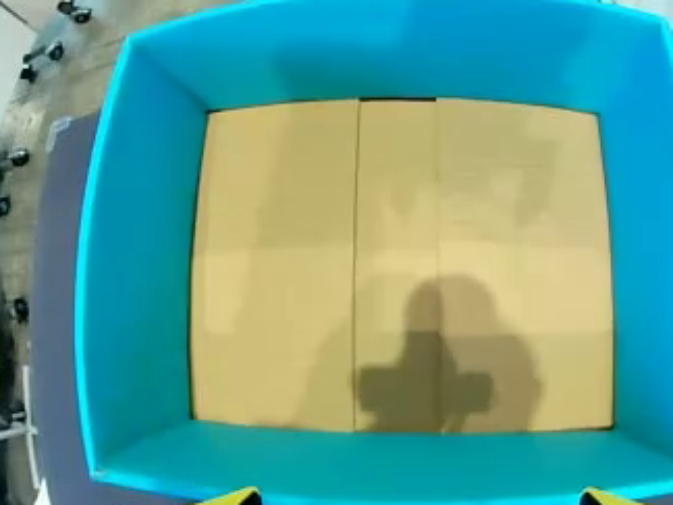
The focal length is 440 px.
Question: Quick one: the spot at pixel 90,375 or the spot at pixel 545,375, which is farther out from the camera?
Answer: spot at pixel 545,375

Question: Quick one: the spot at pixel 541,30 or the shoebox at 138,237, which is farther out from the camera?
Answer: shoebox at 138,237

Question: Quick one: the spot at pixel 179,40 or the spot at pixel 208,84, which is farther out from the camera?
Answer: spot at pixel 208,84

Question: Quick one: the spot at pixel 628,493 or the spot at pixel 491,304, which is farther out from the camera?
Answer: spot at pixel 491,304

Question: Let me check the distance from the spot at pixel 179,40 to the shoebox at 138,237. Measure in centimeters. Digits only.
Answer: 14.5

